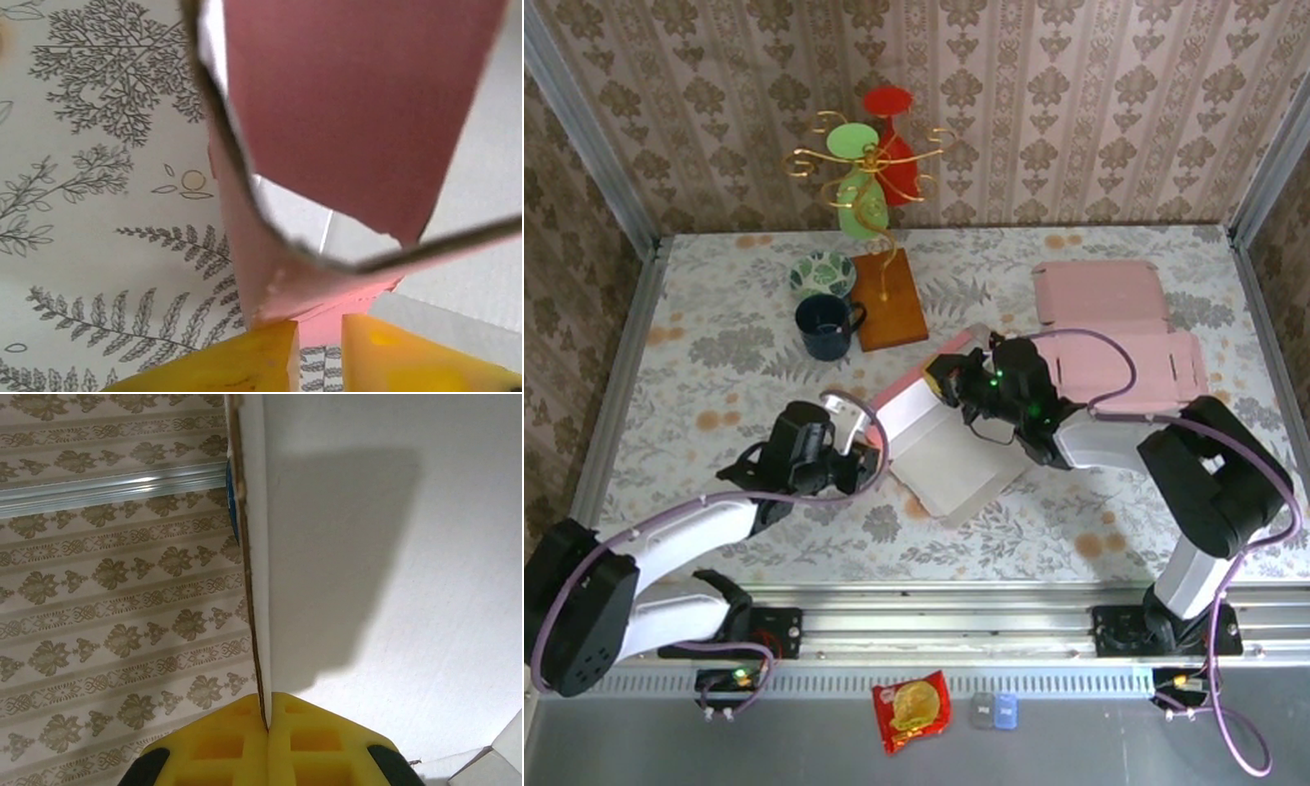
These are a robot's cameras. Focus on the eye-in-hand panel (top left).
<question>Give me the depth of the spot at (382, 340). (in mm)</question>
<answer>80</answer>
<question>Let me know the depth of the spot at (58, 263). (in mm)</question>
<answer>150</answer>
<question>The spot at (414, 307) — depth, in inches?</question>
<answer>6.3</answer>
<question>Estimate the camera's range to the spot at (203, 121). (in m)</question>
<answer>0.169</answer>
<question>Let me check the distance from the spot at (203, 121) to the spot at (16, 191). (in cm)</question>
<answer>6.2</answer>
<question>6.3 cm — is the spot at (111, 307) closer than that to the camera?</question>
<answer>No</answer>
